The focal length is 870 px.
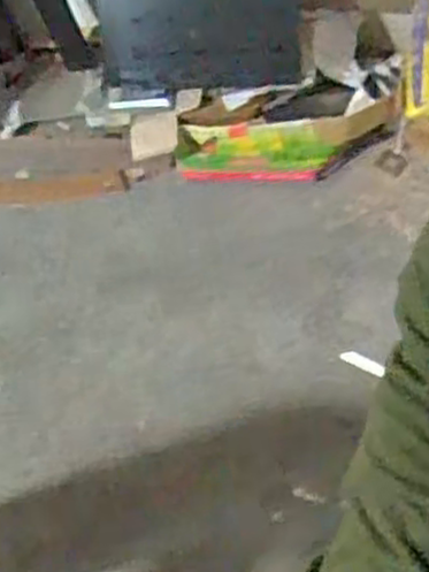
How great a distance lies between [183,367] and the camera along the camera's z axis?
58.69 inches

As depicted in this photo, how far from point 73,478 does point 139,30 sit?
32.85 inches

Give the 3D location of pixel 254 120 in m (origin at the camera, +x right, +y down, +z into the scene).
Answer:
(0.074, -0.301, 1.568)

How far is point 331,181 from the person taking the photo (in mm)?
1610

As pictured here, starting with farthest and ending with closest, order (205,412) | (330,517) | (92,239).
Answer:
(92,239) > (205,412) > (330,517)

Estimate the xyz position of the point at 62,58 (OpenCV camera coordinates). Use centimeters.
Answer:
(-29.3, -44.1, 168.0)

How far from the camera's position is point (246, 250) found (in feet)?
5.16

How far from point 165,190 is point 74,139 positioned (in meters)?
0.21

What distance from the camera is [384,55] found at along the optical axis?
1.64 m

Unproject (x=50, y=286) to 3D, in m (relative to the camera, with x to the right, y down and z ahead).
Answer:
(-0.293, -0.001, 1.574)

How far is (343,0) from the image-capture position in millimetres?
1652

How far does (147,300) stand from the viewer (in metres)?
1.54

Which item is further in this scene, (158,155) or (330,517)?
(158,155)

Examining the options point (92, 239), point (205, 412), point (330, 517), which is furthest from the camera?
point (92, 239)

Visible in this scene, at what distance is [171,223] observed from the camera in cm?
161.3

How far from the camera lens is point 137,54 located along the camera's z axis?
169.5cm

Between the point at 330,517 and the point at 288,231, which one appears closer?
the point at 330,517

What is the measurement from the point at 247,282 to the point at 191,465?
330 millimetres

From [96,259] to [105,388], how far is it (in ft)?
0.82

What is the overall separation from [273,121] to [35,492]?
0.75m

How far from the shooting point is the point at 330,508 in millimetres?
1327

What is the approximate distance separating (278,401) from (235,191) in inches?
15.79
